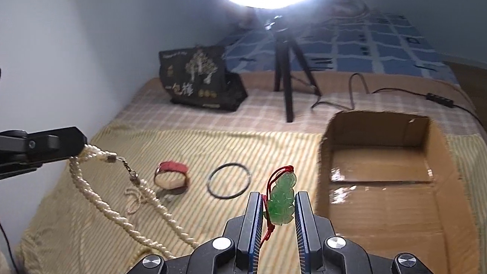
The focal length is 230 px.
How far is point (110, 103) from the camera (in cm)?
57.7
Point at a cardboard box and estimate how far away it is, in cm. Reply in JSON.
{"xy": [391, 190], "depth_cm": 28.6}
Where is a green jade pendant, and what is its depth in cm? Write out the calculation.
Location: (280, 202)
Endpoints: (279, 225), (282, 174)
Apparent span = sqrt((282 - 279)**2 + (225 - 174)**2) = 51 px
True span ~ 2.9 cm
Depth = focal length * true span / apparent span = 230 * 2.9 / 51 = 13.1 cm
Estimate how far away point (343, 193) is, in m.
0.297
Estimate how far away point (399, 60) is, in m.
0.653
